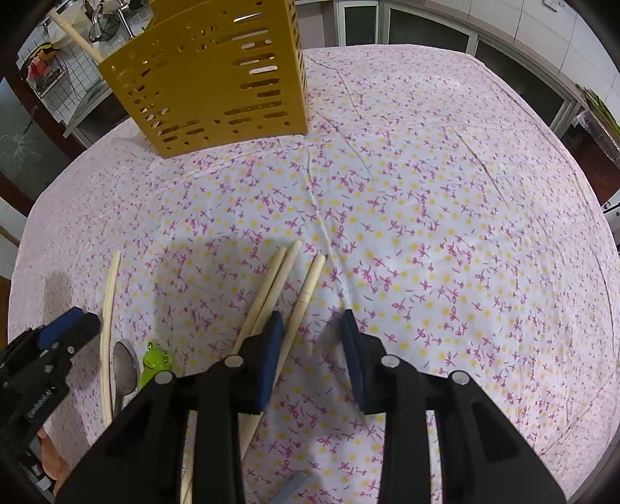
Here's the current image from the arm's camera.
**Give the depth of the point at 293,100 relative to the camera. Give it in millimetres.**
Estimated at 153 millimetres.

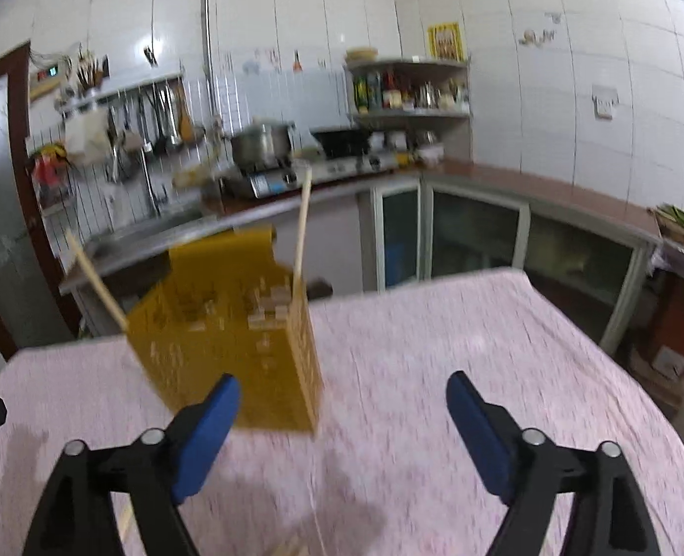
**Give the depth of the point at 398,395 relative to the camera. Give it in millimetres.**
Estimated at 284 millimetres.

